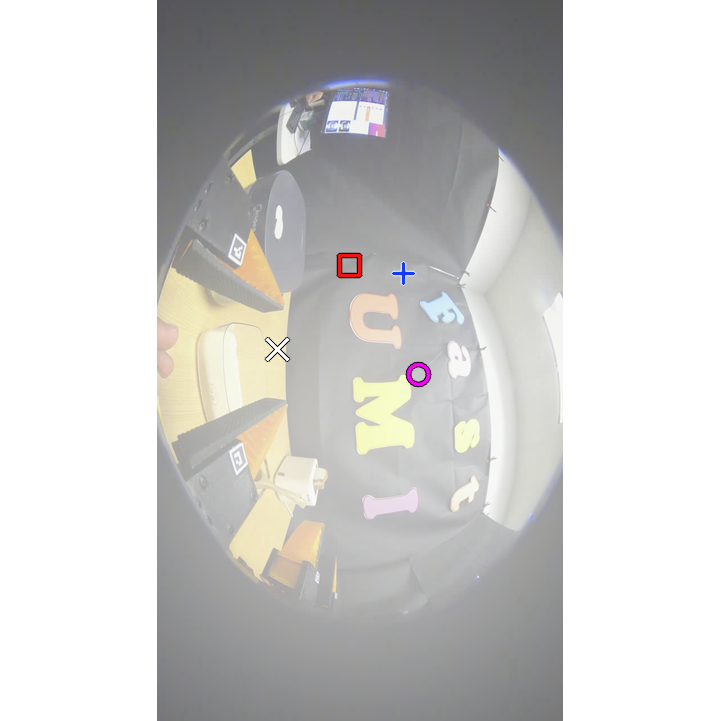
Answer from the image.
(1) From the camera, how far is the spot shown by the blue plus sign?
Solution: approx. 93.2 cm
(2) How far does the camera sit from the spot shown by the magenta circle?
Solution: approx. 77.0 cm
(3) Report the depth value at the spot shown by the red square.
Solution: approx. 87.5 cm
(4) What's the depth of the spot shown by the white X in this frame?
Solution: approx. 62.8 cm
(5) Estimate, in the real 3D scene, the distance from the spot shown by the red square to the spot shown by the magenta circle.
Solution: approx. 69.5 cm
